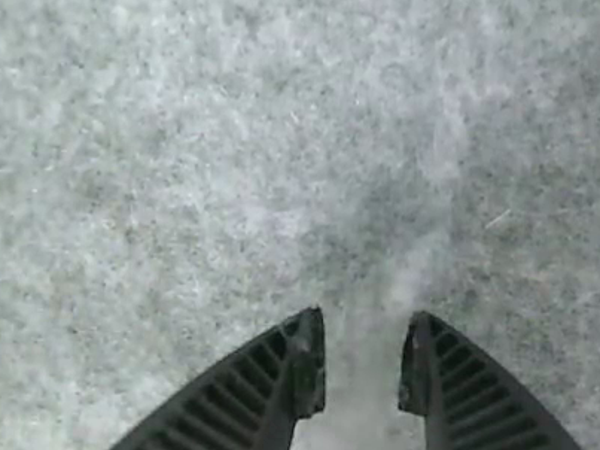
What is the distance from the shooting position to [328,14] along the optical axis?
0.14 meters

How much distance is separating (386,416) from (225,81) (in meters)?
0.08

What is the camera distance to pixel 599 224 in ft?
0.42

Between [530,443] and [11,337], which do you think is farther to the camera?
[11,337]

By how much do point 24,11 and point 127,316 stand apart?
0.223ft

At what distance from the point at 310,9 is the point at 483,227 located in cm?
5.6

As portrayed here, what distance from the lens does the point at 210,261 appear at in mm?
143

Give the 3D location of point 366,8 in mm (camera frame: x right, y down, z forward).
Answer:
(14, -44, 136)

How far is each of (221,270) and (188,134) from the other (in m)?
0.03

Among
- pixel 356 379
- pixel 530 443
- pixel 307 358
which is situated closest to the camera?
pixel 530 443

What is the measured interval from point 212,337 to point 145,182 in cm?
3.5

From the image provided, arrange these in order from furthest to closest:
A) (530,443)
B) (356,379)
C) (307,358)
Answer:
(356,379)
(307,358)
(530,443)

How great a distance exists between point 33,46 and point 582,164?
4.56 inches

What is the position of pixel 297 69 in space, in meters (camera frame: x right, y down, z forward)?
(-0.001, -0.032, 0.139)

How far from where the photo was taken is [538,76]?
129mm

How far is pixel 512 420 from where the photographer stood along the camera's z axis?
9.4cm

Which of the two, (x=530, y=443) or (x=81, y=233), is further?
(x=81, y=233)

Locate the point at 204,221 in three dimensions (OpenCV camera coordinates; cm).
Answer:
(-2.0, -0.1, 14.3)

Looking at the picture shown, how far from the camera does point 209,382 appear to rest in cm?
10.5

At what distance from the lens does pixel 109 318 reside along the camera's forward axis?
0.480 ft

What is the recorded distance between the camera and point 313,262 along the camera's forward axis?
0.14 metres

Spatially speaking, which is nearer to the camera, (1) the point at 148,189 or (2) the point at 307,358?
(2) the point at 307,358

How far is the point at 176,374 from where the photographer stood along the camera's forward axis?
0.472ft
